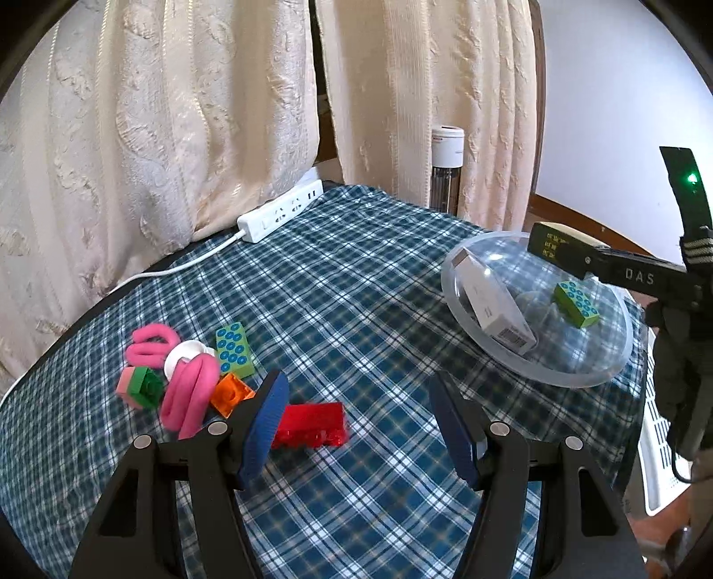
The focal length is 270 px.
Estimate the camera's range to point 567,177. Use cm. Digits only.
166.7
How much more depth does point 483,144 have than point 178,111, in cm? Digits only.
59.5
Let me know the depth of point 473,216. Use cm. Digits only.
109.3
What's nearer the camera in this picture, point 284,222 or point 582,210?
point 284,222
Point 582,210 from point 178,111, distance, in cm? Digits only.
271.1
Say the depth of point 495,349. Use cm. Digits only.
18.7
